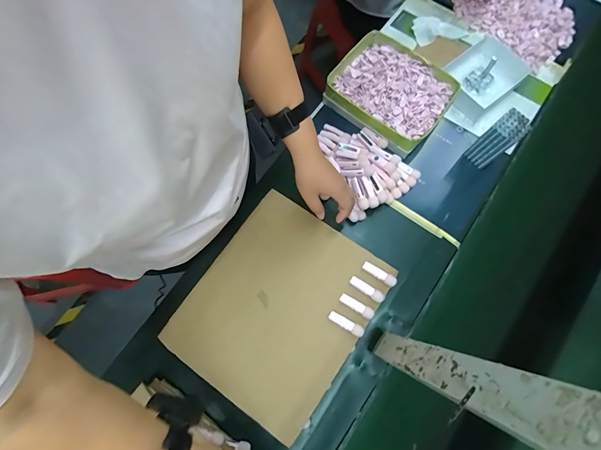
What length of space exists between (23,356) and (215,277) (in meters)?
0.331

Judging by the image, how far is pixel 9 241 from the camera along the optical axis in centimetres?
19.9

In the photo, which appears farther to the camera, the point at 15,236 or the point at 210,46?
the point at 210,46

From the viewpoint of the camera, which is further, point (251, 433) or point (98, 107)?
point (251, 433)

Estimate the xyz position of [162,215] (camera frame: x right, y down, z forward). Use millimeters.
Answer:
(-128, -9, 296)

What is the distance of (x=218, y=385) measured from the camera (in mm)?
547

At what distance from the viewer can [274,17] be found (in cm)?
41.6

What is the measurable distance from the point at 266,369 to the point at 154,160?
423 mm

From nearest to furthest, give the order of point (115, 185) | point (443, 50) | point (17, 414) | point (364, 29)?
point (115, 185)
point (17, 414)
point (443, 50)
point (364, 29)

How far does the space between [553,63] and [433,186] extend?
1.340 ft

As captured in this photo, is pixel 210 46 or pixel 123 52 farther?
pixel 210 46

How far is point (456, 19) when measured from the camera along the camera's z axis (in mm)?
778

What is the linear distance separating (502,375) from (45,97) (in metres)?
0.356

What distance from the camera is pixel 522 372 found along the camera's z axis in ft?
0.734

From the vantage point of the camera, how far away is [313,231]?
2.009 ft

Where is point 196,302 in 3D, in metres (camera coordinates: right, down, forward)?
(-0.186, 0.139, 0.573)

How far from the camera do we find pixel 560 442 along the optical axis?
17.0 cm

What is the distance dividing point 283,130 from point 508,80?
564mm

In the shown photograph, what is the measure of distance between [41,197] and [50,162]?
24mm

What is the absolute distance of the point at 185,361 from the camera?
0.559m

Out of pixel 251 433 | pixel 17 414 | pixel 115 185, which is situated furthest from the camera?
pixel 251 433

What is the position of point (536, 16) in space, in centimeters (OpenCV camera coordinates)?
(54.4, -48.1, 73.5)

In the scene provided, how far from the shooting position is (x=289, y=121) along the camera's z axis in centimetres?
46.3
